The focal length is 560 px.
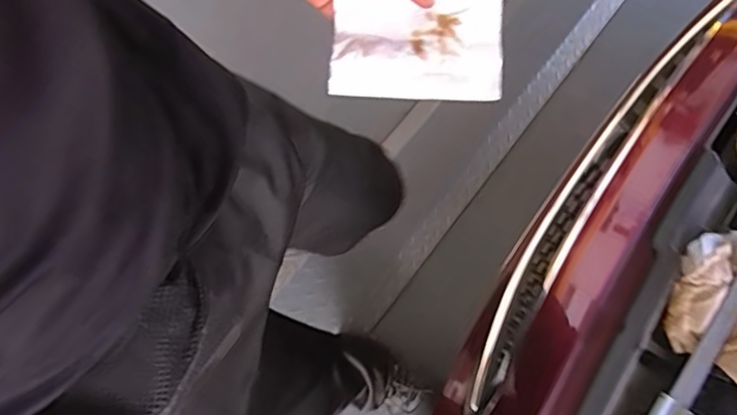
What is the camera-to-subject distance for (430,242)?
1388 mm

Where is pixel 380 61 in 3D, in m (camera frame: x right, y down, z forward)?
(0.011, -0.111, 0.422)

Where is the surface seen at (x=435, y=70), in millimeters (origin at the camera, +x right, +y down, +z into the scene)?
(52, -105, 417)

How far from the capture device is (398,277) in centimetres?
135.7

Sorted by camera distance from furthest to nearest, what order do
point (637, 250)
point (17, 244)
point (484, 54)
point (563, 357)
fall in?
1. point (563, 357)
2. point (637, 250)
3. point (484, 54)
4. point (17, 244)

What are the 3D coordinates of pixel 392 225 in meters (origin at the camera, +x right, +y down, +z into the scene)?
(0.066, 0.039, 1.357)

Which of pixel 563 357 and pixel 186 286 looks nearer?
pixel 186 286

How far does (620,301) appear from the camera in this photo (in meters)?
0.521

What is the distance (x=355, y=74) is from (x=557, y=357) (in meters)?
0.548

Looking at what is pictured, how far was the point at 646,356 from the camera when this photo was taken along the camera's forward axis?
0.506 meters

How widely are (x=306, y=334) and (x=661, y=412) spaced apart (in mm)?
461

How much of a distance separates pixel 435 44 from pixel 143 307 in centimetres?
27.6

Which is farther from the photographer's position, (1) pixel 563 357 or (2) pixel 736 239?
(1) pixel 563 357

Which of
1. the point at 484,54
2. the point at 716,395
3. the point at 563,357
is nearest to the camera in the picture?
the point at 484,54

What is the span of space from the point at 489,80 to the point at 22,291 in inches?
12.01

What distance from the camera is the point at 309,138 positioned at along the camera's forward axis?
0.637 m

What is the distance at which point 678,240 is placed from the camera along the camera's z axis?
508 mm

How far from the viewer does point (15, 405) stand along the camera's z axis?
39.2 centimetres

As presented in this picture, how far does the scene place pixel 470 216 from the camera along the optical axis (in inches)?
54.49

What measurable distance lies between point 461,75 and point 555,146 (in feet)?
3.639

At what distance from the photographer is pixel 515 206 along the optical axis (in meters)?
1.381

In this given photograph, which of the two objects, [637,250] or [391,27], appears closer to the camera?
[391,27]

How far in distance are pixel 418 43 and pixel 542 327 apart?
21.05 inches
